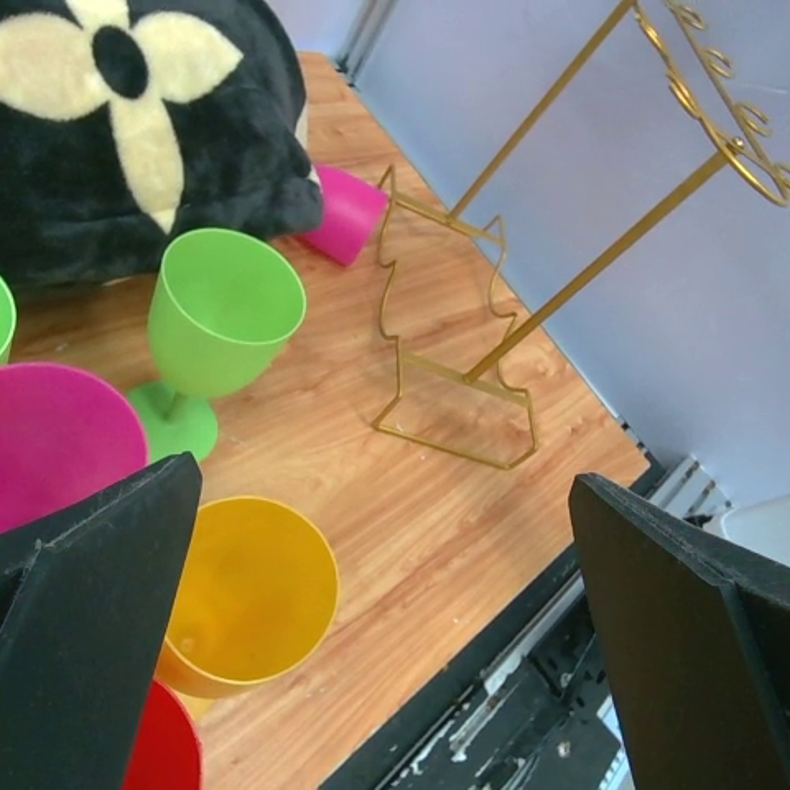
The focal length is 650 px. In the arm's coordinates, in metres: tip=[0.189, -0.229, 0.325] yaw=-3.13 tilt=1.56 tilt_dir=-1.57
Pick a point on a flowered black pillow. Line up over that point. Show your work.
Flowered black pillow: pixel (55, 135)
Going straight down, the gripper lands at: (131, 733)
Error right in the image ≈ -0.139 m
Error up in the image ≈ 0.240 m
Image right, in the arm's axes = (cos(yaw), sin(yaw)) = (cos(-3.13), sin(-3.13)) = (-1.000, -0.012)
Image up, in the arm's axes = (-sin(yaw), cos(yaw)) = (0.012, -1.000)
Move = error right × image right + error up × image up = -0.139 × (-1.000, -0.012) + 0.240 × (0.012, -1.000) = (0.142, -0.238) m
Goal = tip + move = (0.189, -0.229) + (0.142, -0.238) = (0.331, -0.467) m
Length of the move = √(0.142² + (-0.238)²) = 0.277 m
Lined up to begin with (within 0.02 m)? 0.277 ≥ 0.02, so no
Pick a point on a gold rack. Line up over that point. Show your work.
Gold rack: pixel (776, 180)
Going straight down, the gripper lands at: (131, 733)
Error right in the image ≈ 0.265 m
Error up in the image ≈ 0.296 m
Image right, in the arm's axes = (cos(yaw), sin(yaw)) = (cos(-3.13), sin(-3.13)) = (-1.000, -0.012)
Image up, in the arm's axes = (-sin(yaw), cos(yaw)) = (0.012, -1.000)
Move = error right × image right + error up × image up = 0.265 × (-1.000, -0.012) + 0.296 × (0.012, -1.000) = (-0.261, -0.299) m
Goal = tip + move = (0.189, -0.229) + (-0.261, -0.299) = (-0.072, -0.528) m
Length of the move = √((-0.261)² + (-0.299)²) = 0.397 m
Lined up to begin with (within 0.02 m)? 0.397 ≥ 0.02, so no
